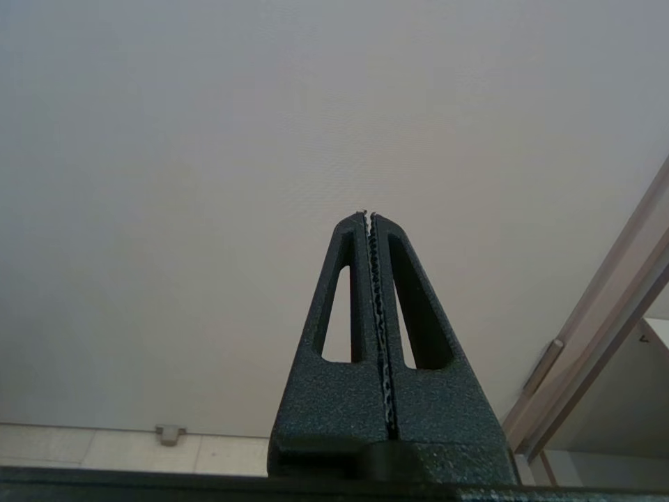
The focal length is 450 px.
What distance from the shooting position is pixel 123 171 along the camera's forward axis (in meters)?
0.506

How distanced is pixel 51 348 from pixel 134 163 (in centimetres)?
35.4

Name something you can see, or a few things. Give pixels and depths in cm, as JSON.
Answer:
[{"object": "small door stop", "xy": [168, 434], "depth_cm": 75.3}, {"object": "tiled floor", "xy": [16, 447], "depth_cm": 72.4}]

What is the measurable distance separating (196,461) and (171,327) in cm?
26.3

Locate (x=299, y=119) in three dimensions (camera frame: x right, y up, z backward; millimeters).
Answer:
(-37, 140, -477)

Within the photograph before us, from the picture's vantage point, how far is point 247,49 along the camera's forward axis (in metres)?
0.433

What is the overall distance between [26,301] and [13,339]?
8.9 centimetres

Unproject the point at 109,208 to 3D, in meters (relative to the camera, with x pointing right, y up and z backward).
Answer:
(-0.271, 0.052, -0.532)

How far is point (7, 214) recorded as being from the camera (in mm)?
532

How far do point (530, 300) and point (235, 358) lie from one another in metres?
0.448

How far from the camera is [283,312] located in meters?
0.646

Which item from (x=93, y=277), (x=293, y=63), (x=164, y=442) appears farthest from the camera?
(x=164, y=442)

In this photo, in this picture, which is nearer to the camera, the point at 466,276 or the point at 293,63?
the point at 293,63

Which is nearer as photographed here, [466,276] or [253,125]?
[253,125]

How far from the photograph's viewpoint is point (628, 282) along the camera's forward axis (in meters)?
0.611

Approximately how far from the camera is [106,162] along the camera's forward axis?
49.9 cm

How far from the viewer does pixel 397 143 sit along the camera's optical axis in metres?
0.497

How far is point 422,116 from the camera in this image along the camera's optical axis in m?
0.478
